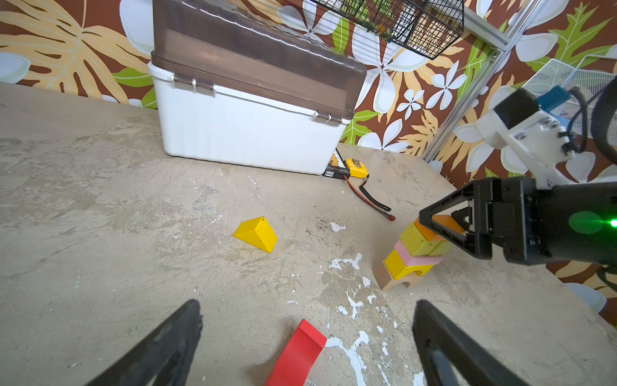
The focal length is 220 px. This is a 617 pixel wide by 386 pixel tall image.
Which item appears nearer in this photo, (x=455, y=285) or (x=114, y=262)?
(x=114, y=262)

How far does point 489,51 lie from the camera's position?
2.248 feet

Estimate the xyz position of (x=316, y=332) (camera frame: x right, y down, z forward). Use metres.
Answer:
(0.009, 0.131, 0.214)

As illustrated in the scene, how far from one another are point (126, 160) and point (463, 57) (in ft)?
2.976

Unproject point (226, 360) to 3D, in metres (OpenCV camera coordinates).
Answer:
(-0.075, 0.146, 0.199)

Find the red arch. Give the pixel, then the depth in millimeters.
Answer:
[297,354], 208 millimeters

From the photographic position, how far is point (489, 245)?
0.194m

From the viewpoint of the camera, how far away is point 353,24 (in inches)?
20.72

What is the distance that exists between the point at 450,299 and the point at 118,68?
743mm

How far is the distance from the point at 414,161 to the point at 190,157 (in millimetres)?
721

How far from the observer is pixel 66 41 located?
1.314 feet

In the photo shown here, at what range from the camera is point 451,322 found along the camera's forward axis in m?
0.079

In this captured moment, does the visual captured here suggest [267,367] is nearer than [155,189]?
Yes

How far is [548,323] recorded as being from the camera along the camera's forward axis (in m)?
0.380

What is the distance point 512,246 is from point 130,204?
412 mm

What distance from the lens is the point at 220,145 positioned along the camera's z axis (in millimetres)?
377

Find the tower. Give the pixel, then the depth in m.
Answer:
(412, 254), 0.272 m

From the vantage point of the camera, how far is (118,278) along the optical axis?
21.8 cm

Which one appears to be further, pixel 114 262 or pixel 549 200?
pixel 114 262
